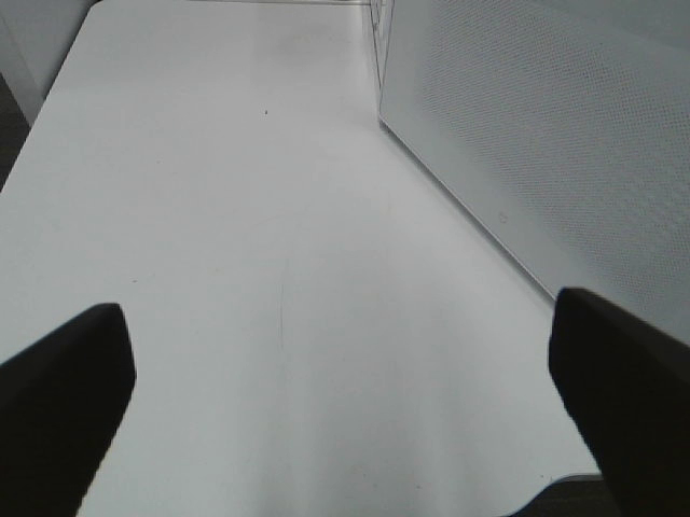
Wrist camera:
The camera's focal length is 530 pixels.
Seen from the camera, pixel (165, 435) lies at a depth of 0.349 m.
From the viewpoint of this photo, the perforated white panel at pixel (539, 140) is 0.355 m away.
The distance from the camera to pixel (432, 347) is 0.398 m.
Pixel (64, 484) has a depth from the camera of 0.093 m.
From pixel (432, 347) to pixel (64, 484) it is 0.329 m.
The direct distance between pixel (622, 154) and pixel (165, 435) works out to 0.328 m.
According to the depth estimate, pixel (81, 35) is 0.617 m from the camera.
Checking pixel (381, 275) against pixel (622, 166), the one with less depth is pixel (622, 166).
